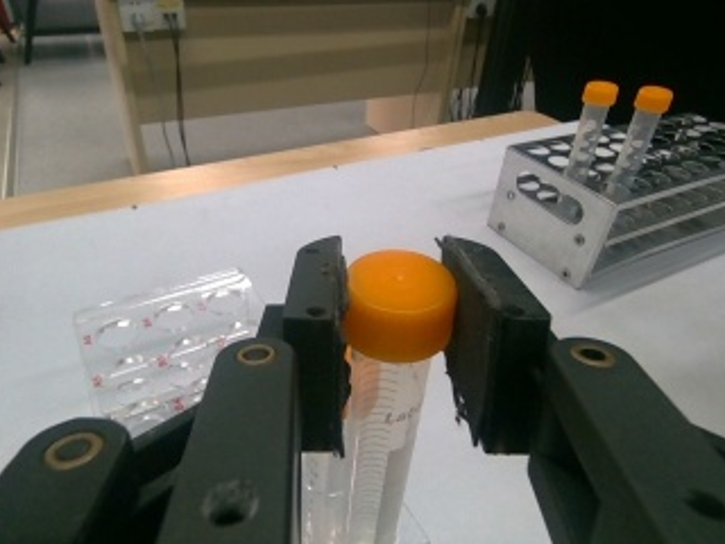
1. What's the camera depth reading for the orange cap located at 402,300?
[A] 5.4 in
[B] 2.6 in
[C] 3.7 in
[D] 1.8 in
C
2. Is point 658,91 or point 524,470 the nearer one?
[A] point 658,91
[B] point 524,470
B
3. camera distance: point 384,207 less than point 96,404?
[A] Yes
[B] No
B
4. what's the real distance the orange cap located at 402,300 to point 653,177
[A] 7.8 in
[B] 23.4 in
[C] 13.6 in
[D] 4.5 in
C
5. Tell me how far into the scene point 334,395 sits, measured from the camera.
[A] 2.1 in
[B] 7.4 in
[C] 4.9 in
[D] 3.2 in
D
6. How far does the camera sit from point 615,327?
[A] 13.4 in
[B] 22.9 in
A
